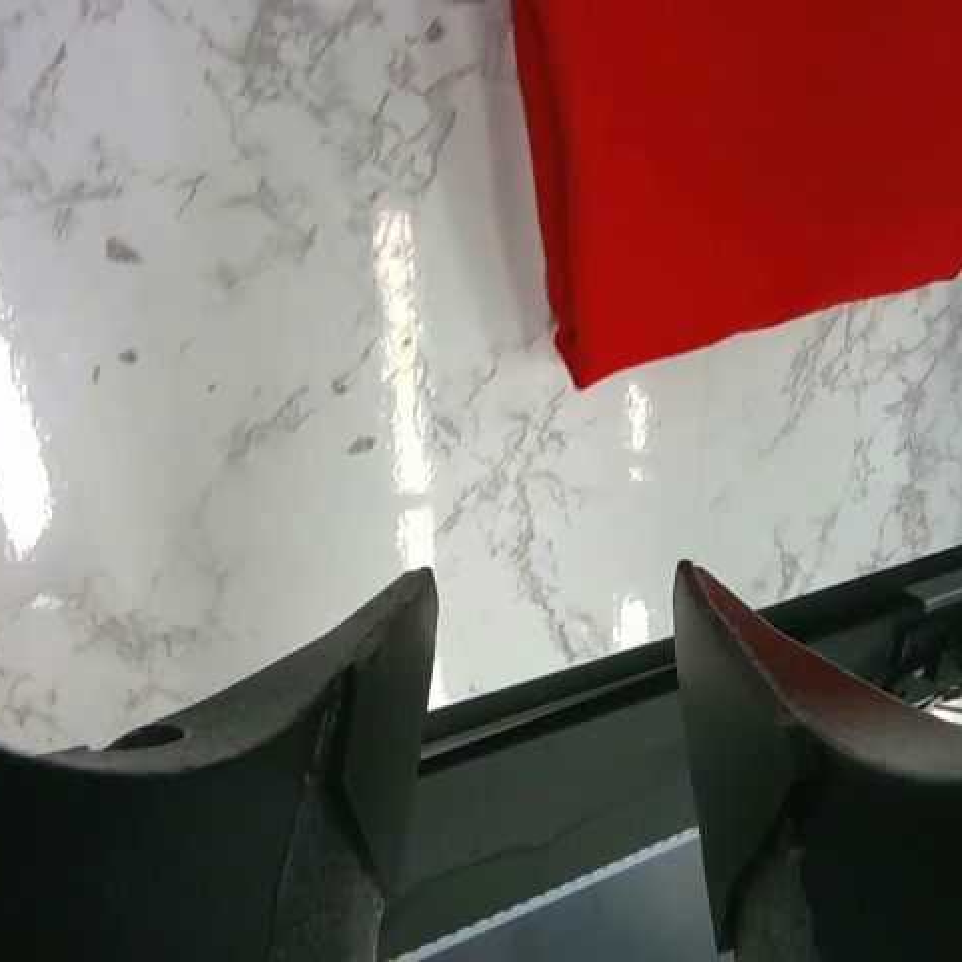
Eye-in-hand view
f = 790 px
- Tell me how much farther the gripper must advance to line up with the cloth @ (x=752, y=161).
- 0.218 meters
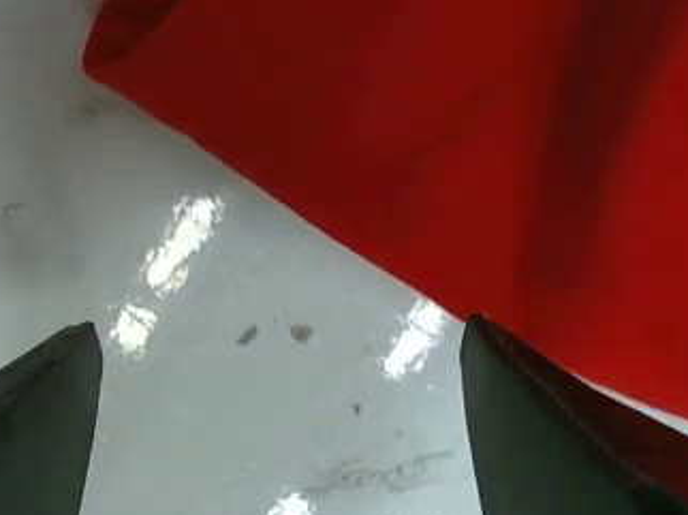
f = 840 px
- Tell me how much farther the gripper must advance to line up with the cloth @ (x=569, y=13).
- 0.050 meters
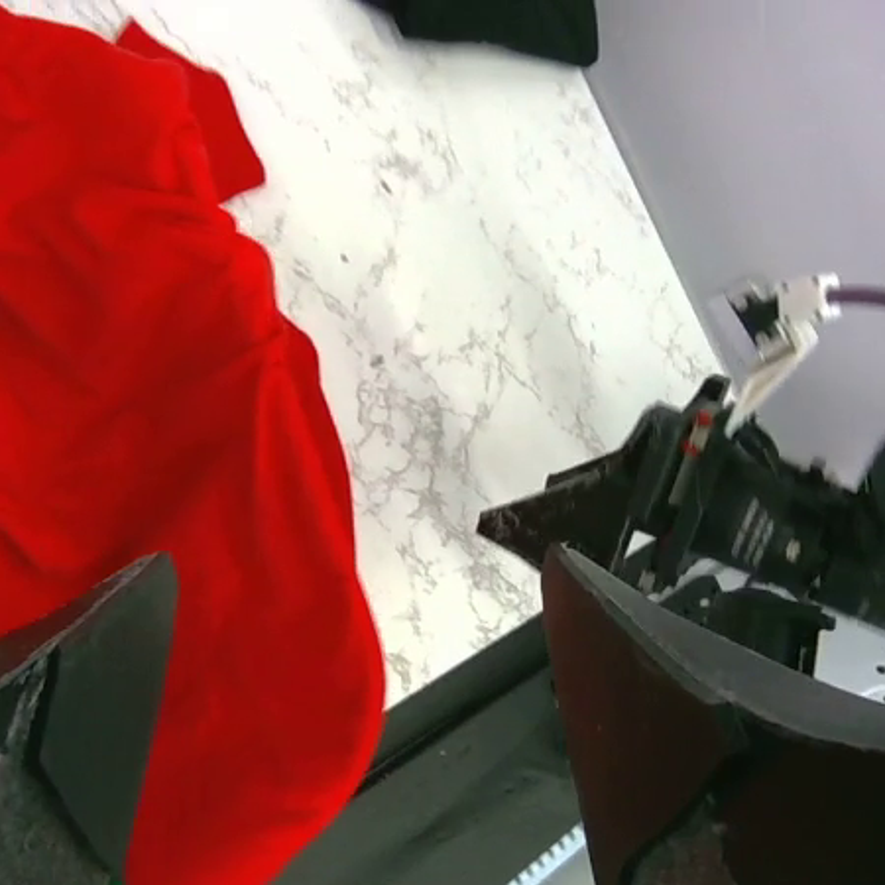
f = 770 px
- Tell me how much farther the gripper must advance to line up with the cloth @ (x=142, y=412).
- 0.209 meters
